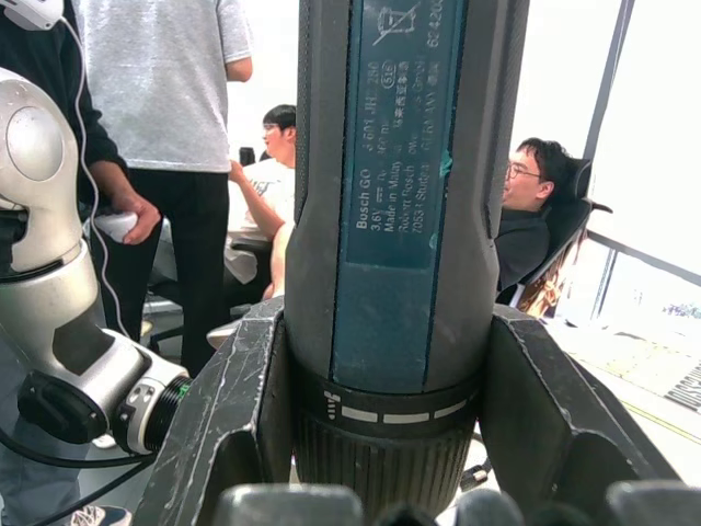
What depth would a depth sensor at the camera report for the spot at (246, 390)? (in millimeters) Roughly is fine. Digits only.

62

What depth would a depth sensor at the camera report for the spot at (642, 387)? (in millimeters) Roughly is fine. Digits only.

499

does the spot at (503, 347) sit closer to the lens than the spot at (662, 443) does

yes

